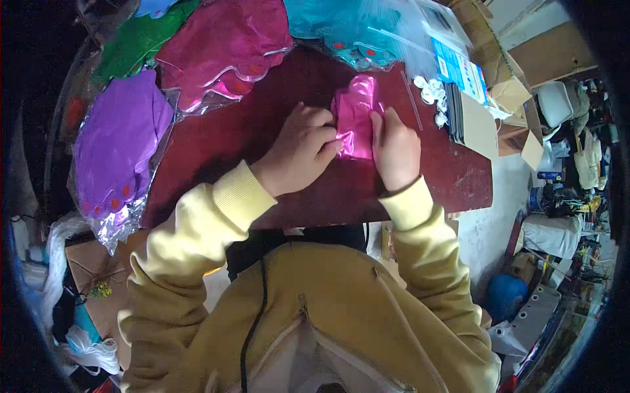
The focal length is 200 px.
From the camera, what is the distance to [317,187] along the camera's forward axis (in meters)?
0.303

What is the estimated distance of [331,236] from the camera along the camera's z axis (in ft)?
1.046

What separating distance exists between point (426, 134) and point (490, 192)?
24.8cm

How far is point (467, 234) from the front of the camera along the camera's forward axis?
1055 millimetres

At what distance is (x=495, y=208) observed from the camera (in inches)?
43.39

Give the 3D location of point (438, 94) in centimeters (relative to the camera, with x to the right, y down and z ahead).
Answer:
(23.2, -19.1, 29.7)

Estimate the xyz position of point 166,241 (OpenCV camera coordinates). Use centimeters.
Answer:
(-15.8, 4.9, 16.3)

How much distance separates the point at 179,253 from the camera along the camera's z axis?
16.6 centimetres

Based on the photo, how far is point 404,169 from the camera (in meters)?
0.235

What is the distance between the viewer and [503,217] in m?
1.134

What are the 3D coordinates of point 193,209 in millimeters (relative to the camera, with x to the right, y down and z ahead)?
(-127, 16, 179)

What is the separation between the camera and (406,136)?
0.749ft

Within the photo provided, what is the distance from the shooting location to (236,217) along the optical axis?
0.655 feet
